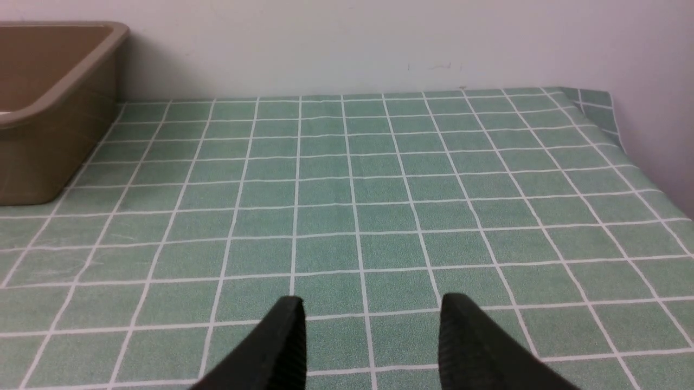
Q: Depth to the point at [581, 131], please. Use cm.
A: Estimated at 50.7 cm.
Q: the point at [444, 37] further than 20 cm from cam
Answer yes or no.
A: yes
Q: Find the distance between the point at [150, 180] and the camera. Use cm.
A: Estimated at 43.1 cm.
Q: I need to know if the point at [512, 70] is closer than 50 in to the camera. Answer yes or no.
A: yes
